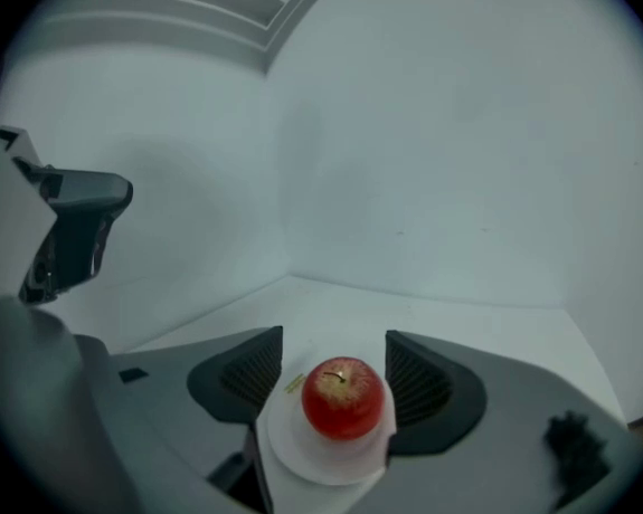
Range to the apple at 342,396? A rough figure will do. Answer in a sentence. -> It's 130 mm away.
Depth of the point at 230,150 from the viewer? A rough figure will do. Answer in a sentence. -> That's 445 mm.
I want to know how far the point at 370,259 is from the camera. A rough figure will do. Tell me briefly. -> Estimated at 421 mm.
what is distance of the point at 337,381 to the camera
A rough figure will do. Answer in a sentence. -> It's roughly 142 mm from the lens.
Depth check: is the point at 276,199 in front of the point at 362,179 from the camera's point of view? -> no
